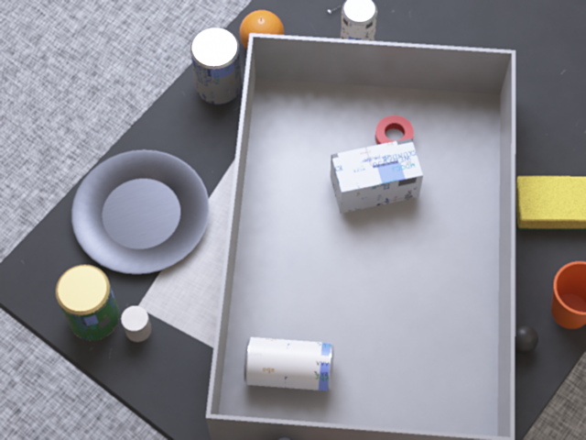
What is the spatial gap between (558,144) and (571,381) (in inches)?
33.98

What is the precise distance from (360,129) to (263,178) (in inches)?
6.81

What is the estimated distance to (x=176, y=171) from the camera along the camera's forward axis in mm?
1885

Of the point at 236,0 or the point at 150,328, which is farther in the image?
the point at 236,0

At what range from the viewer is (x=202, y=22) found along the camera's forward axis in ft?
9.931

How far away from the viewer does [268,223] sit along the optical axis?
1.856 meters

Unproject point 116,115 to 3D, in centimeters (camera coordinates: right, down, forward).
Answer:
(-41.6, -24.5, 291.3)

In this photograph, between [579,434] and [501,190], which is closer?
[501,190]

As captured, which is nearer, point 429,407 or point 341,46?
point 429,407

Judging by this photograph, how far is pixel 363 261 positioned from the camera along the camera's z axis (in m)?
1.828

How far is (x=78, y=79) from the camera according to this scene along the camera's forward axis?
295.7 centimetres

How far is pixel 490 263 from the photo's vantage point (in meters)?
1.826

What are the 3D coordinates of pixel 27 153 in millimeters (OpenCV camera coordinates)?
(-616, -154, 2870)

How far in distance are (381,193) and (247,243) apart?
8.36 inches

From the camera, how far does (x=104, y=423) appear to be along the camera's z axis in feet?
8.492

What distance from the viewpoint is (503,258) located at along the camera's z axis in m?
1.784

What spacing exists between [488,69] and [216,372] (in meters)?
0.638
